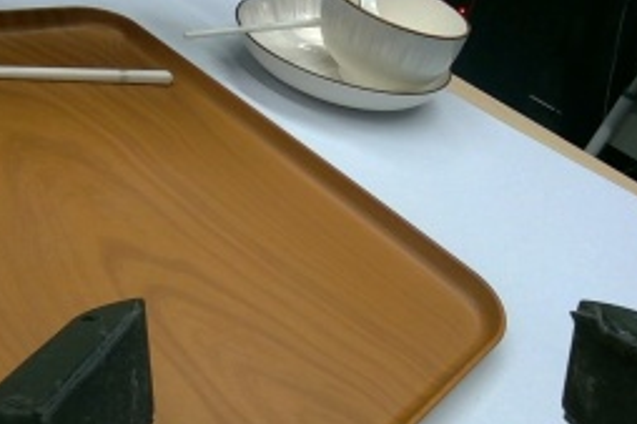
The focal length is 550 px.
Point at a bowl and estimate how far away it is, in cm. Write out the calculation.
Pixel: (397, 46)
Opposite edges: (324, 42), (465, 42)
Size in pixels = 465 - 324 = 141 px
True size ≈ 10.1 cm
Depth = focal length × true size / size in pixels = 550 × 10.1 / 141 = 39.4 cm
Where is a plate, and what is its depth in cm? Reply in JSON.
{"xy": [299, 68], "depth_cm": 38.4}
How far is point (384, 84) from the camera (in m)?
0.41
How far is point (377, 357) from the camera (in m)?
0.25
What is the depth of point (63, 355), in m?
0.08
